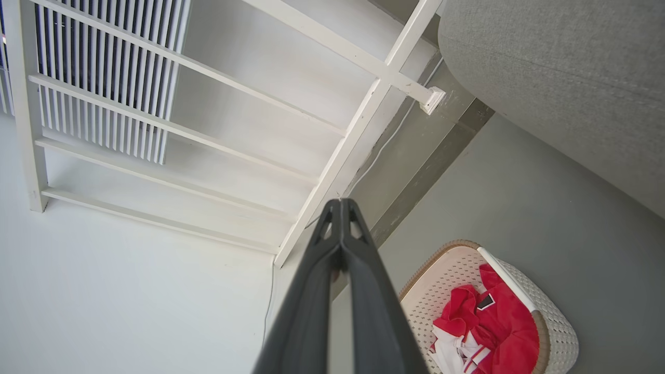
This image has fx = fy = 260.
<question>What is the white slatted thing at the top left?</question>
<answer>It looks like a set of window blinds.</answer>
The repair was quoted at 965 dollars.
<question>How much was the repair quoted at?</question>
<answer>The repair was quoted at 965 dollars.</answer>
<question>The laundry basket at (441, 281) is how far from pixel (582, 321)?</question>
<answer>20.4 centimeters</answer>
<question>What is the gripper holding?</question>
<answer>Nothing, it's empty.</answer>
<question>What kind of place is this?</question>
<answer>It looks like an indoor room with a plain grey floor and white walls.</answer>
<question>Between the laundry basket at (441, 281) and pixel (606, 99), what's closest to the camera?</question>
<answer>pixel (606, 99)</answer>
